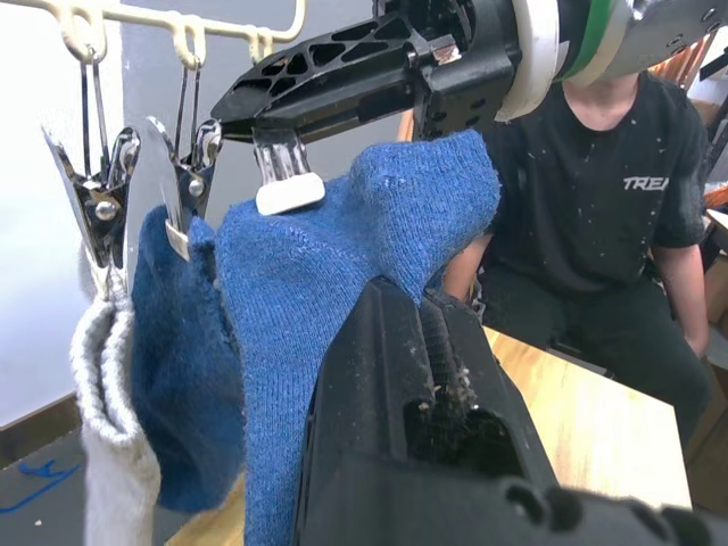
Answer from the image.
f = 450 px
the black T-shirt at pixel (613, 226) depth estimate: 894 mm.
the spot at pixel (413, 364) distance to camera: 65 mm.
nearer item, the spot at pixel (433, 283) vs the spot at pixel (540, 90): The spot at pixel (433, 283).
estimated 3D distance, the black T-shirt at pixel (613, 226) to the spot at pixel (540, 90): 867 mm.
